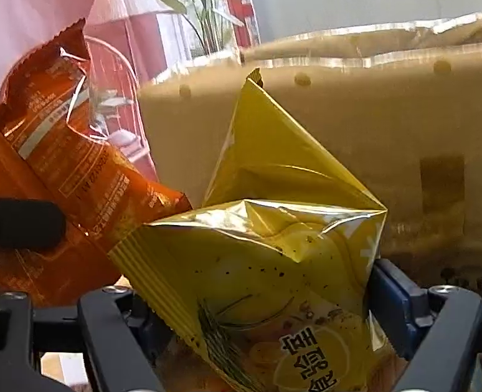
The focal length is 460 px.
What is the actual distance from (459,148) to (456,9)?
1.489 m

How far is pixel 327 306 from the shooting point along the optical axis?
109mm

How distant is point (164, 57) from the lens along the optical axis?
51.31 inches

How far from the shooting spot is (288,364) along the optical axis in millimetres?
112

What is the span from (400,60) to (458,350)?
23.1cm

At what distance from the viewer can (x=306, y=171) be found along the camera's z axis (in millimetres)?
135

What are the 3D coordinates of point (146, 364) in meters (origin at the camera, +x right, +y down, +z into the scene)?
(-0.015, 0.027, 0.069)

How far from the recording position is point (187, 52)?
135.4cm

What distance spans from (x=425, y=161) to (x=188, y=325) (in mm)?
231

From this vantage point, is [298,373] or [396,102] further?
[396,102]

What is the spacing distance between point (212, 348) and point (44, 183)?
9.3cm

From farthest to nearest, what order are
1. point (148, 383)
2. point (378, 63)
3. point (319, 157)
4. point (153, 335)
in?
point (378, 63) > point (319, 157) > point (153, 335) > point (148, 383)

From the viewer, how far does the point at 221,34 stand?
1.430 meters

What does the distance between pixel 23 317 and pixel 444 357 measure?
2.90 inches

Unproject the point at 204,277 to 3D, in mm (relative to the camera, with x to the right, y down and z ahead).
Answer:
(-9, 19, 107)

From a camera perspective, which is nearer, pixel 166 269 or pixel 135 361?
pixel 135 361

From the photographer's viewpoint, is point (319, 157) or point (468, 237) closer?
point (319, 157)

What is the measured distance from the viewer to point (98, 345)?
7.4cm

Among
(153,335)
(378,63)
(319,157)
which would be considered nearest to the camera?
(153,335)

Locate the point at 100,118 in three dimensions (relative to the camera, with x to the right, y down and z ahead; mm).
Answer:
(-379, -203, 1196)

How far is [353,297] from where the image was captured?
111mm

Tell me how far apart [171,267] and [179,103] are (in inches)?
9.99

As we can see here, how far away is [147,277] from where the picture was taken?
101 millimetres
